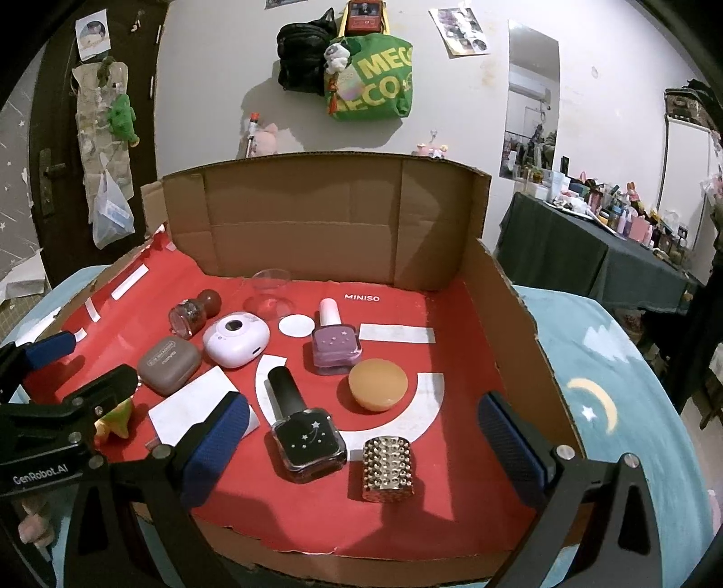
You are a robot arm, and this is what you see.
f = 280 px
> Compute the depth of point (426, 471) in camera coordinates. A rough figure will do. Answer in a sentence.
That's 14 centimetres.
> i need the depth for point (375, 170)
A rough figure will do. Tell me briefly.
Looks like 23 centimetres.
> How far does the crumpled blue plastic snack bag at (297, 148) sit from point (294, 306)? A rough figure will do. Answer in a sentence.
No crumpled blue plastic snack bag in view, so I can't say.
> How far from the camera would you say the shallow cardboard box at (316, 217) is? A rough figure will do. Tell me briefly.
26 centimetres or so.
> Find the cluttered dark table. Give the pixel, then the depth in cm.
(588, 253), 62 centimetres
